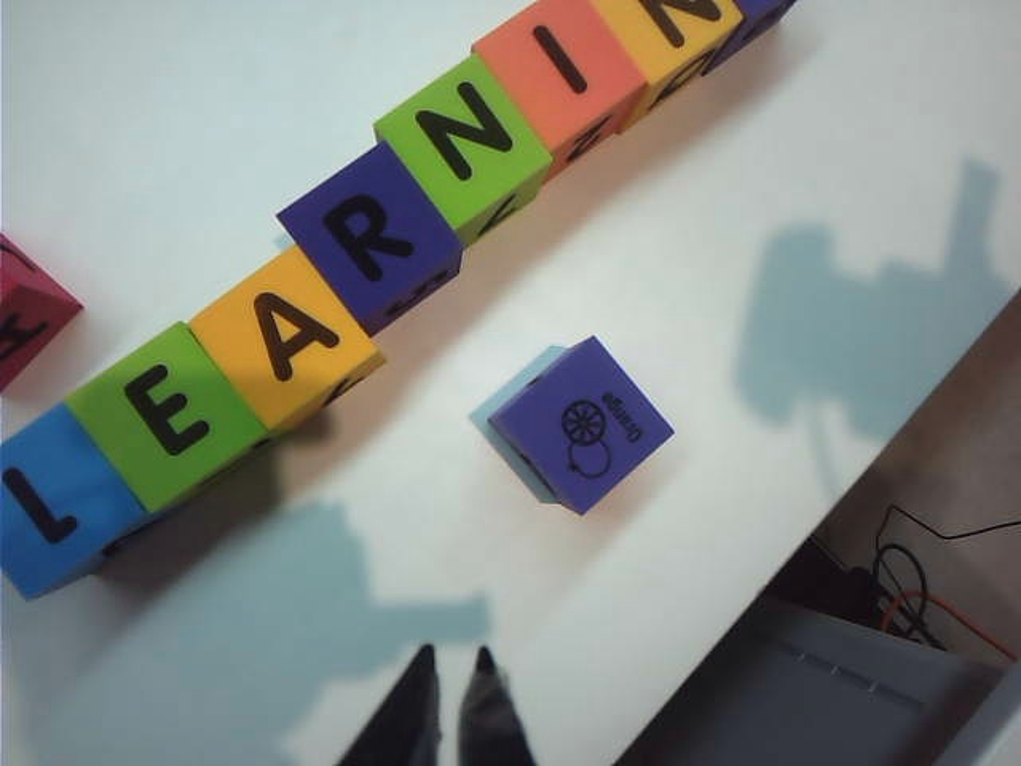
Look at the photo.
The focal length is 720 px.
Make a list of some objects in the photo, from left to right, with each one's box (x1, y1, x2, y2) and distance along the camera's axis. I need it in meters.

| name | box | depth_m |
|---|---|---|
| blue letter block | [0, 404, 150, 598] | 0.256 |
| red letter block | [0, 235, 81, 391] | 0.277 |
| green letter block | [65, 322, 266, 511] | 0.262 |
| yellow letter block | [190, 246, 384, 432] | 0.268 |
| purple block | [278, 142, 463, 335] | 0.274 |
| green letter block | [375, 54, 552, 246] | 0.281 |
| orange letter block | [472, 0, 646, 180] | 0.287 |
| purple block | [490, 337, 673, 514] | 0.281 |
| yellow letter block | [592, 0, 743, 131] | 0.294 |

